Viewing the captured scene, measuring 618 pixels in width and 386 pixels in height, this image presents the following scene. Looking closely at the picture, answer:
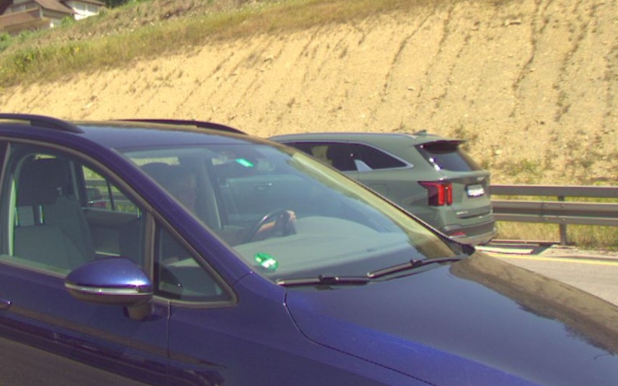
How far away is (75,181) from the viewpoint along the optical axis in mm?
4554

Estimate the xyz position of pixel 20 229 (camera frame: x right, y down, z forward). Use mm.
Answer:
(-1945, 255, 5056)

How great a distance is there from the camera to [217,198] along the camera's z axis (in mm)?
4122

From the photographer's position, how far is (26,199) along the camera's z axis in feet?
14.0

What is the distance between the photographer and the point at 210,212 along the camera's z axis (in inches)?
158

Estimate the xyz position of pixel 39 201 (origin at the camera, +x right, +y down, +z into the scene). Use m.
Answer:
(-1.56, 0.05, 4.34)

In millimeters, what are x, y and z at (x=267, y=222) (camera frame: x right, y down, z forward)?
(-216, 148, 4039)

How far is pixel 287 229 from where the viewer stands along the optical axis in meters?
3.98

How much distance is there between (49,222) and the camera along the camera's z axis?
4.20 metres

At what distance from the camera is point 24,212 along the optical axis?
437 centimetres

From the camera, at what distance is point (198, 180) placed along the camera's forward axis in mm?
4109

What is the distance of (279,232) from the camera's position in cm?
400
